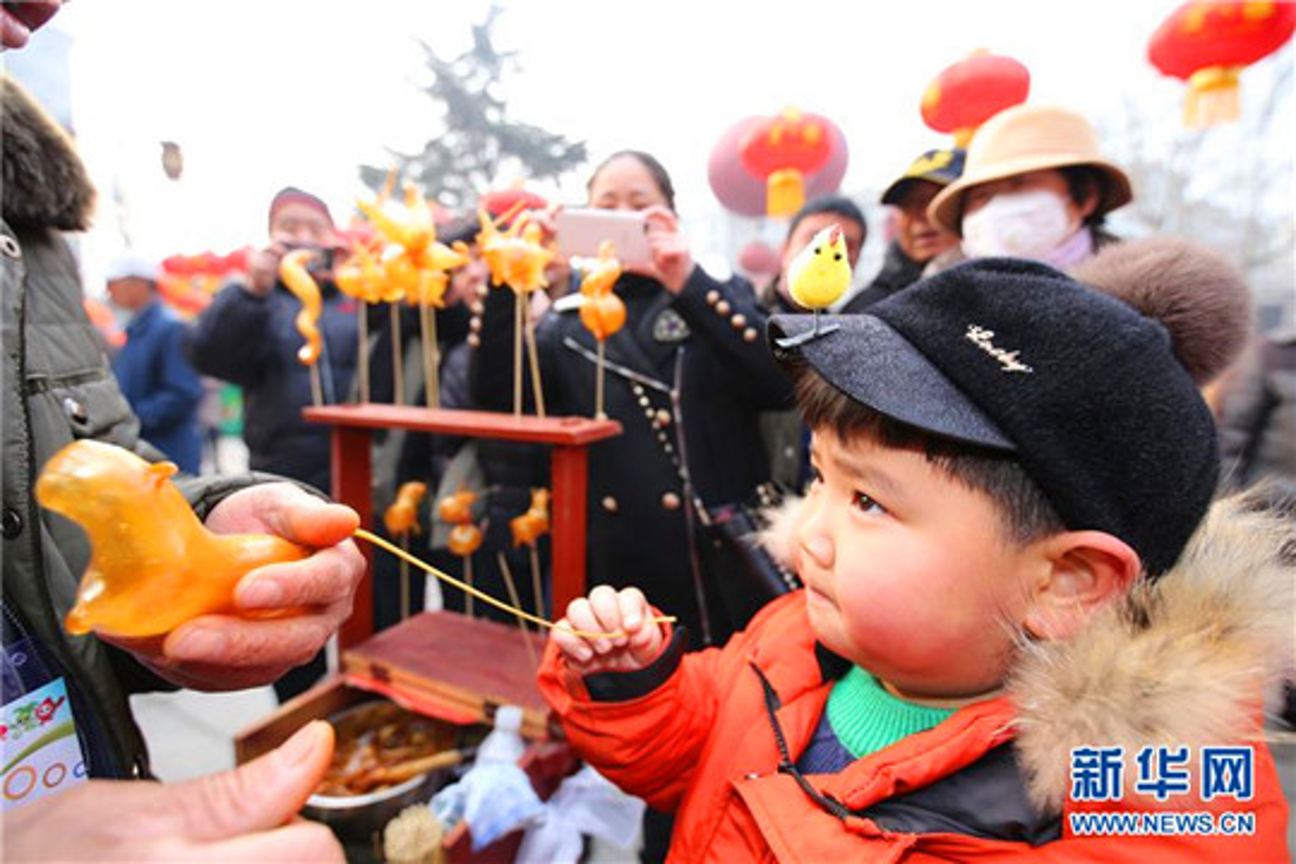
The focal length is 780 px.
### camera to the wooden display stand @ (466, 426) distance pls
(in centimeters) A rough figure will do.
90 cm

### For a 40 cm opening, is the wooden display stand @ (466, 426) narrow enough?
yes

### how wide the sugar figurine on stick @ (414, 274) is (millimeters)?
99 mm

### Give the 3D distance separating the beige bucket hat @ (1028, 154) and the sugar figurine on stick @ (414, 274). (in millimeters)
797 mm

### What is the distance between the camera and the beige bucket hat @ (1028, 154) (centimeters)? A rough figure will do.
100 cm

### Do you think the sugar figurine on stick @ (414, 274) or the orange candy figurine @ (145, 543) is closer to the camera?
the orange candy figurine

